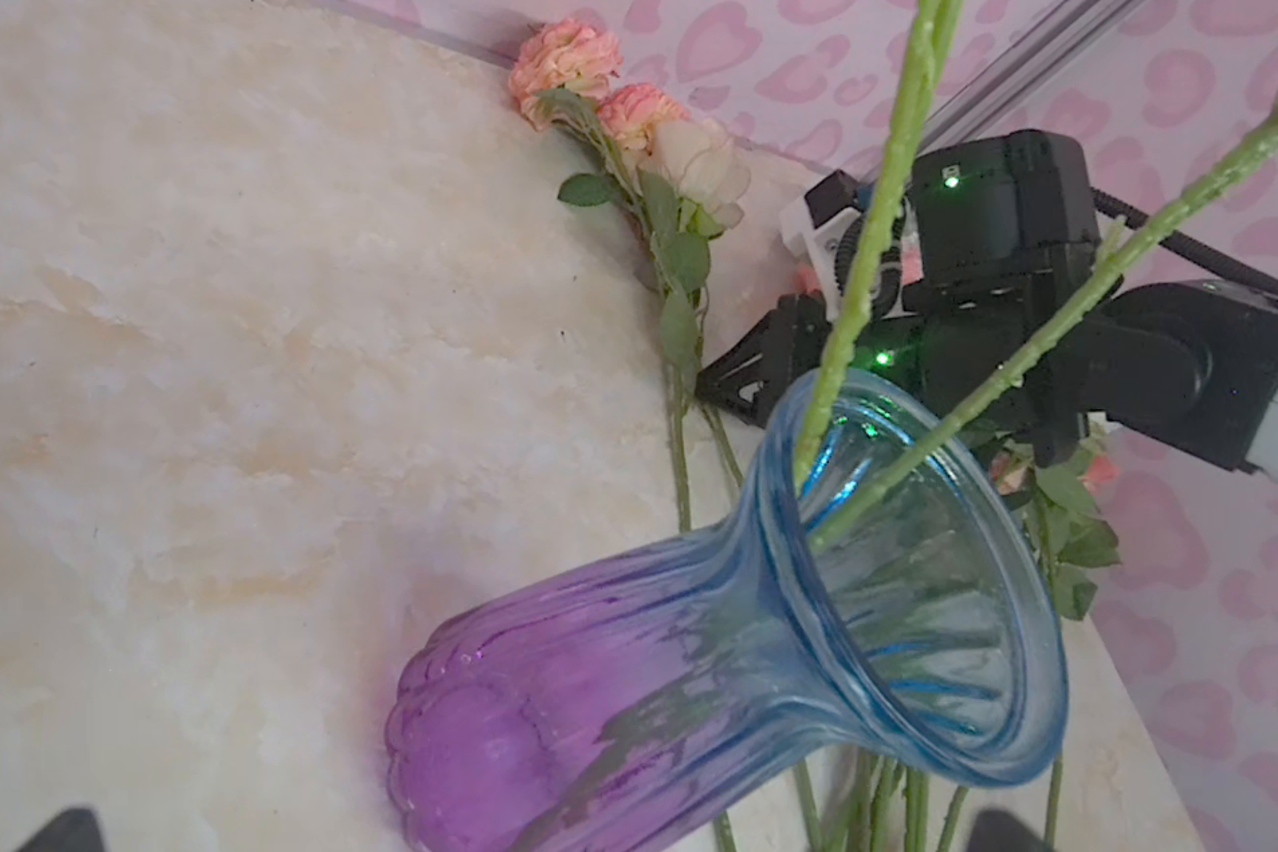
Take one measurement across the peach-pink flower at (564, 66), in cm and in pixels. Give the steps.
Actual span ≈ 7.7 cm
Edges: (510, 94), (617, 41)
Apparent span = √((617 - 510)² + (94 - 41)²) = 119 px
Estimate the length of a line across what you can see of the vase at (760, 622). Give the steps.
Actual span ≈ 22.9 cm
Edges: (387, 725), (1027, 549)
Apparent span = √((1027 - 387)² + (725 - 549)²) = 664 px
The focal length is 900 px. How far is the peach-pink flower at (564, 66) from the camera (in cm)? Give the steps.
Depth = focal length × actual span / apparent span = 900 × 7.7 / 119 = 58.2 cm
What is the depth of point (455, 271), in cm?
50.8
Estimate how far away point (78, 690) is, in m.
0.306
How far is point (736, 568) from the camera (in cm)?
22.4
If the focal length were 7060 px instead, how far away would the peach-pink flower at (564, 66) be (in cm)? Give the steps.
Depth = focal length × actual span / apparent span = 7060 × 7.7 / 119 = 456.8 cm
